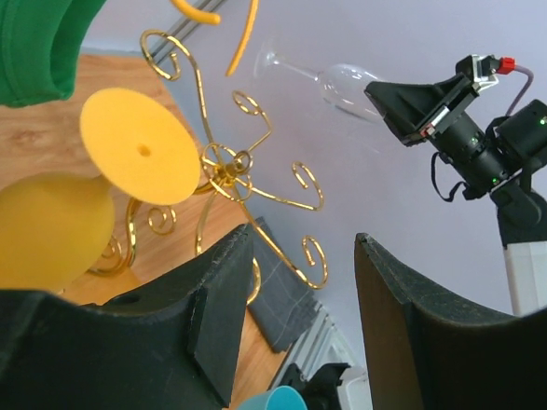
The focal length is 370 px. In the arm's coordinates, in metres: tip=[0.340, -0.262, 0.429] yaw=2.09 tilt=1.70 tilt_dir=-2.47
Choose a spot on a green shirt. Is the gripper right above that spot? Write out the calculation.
Green shirt: at (50, 0)
Spot straight below the gripper: left of the image
Offset right in the image ≈ -0.140 m, after correcting for the viewing angle (in raw pixels, the point is right of the landing spot)
Offset up in the image ≈ 0.108 m
Image right, in the arm's axes = (cos(yaw), sin(yaw)) = (cos(2.09), sin(2.09)) = (-0.496, 0.868)
Image up, in the arm's axes = (-sin(yaw), cos(yaw)) = (-0.868, -0.496)
Move = offset right × image right + offset up × image up = -0.140 × (-0.496, 0.868) + 0.108 × (-0.868, -0.496) = (-0.024, -0.175) m
Goal = tip + move = (0.340, -0.262) + (-0.024, -0.175) = (0.316, -0.437) m
Length of the move = √((-0.024)² + (-0.175)²) = 0.177 m
Lined up (within 0.02 m)? 0.177 ≥ 0.02, so no
